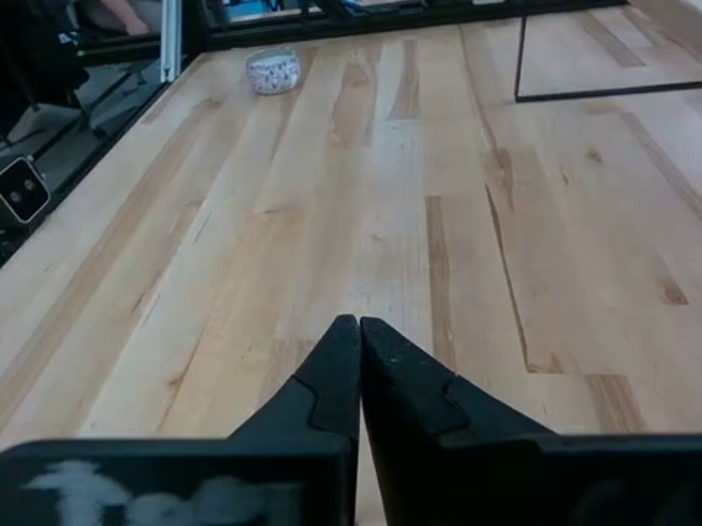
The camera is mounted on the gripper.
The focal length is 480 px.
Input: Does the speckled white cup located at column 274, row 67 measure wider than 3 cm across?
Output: yes
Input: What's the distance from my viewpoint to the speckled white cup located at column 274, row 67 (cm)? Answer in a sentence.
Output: It's about 52.9 cm away.
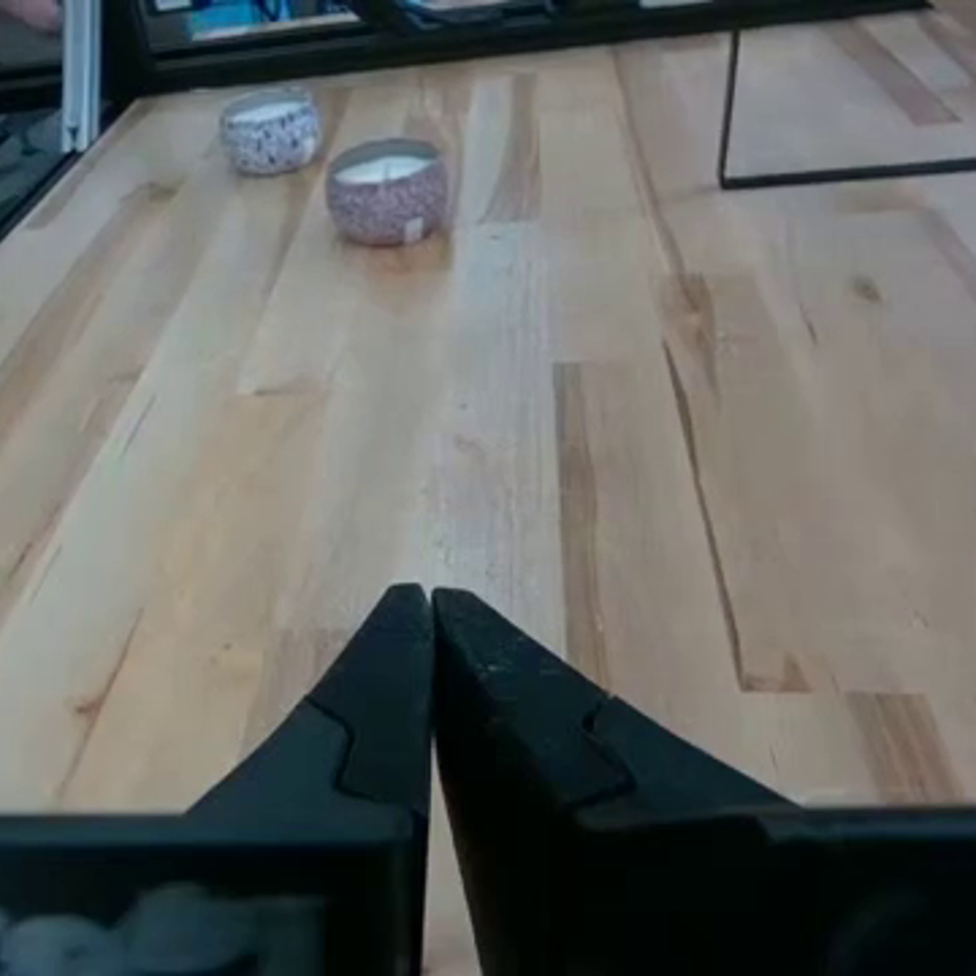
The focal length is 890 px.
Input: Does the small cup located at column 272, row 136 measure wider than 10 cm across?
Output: no
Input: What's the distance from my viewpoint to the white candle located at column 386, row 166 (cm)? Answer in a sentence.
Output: It's about 44.4 cm away.
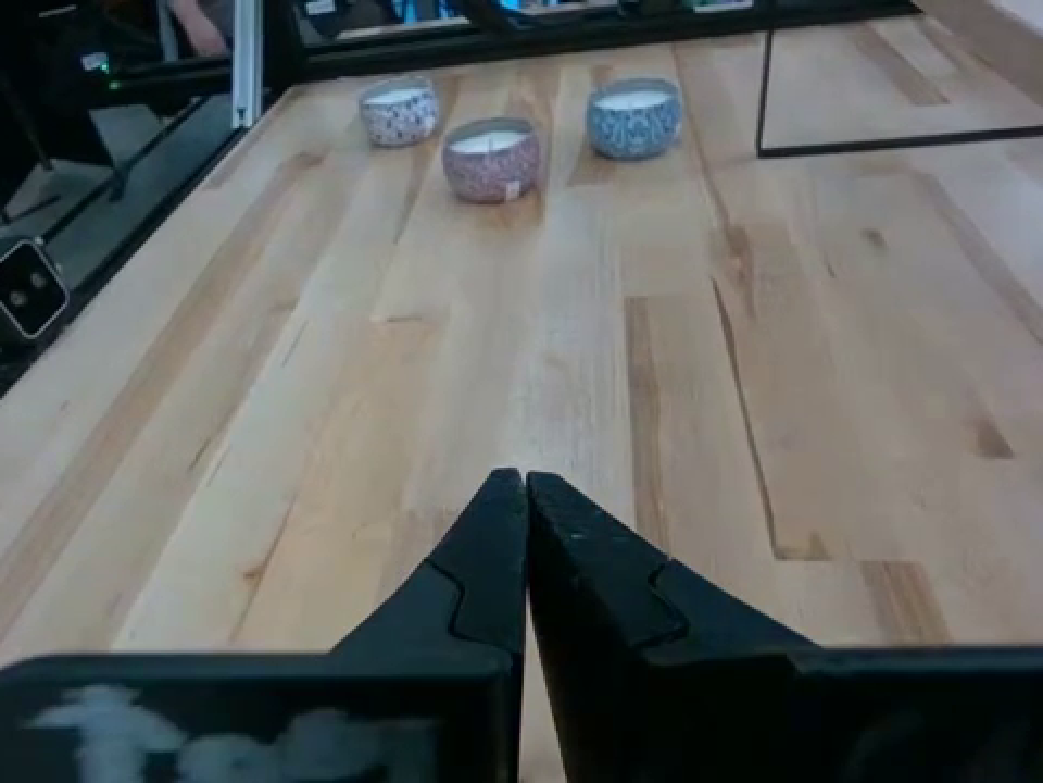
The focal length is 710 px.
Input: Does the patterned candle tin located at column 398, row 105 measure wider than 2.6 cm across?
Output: yes
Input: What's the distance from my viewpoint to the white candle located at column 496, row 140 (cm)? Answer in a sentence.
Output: It's about 45.5 cm away.
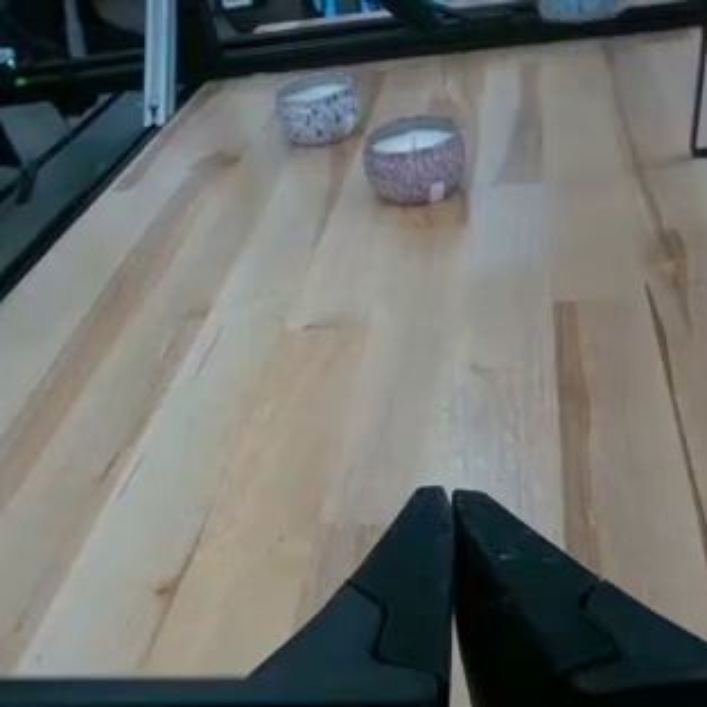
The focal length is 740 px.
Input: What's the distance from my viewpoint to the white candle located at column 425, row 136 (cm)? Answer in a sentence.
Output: It's about 44.6 cm away.
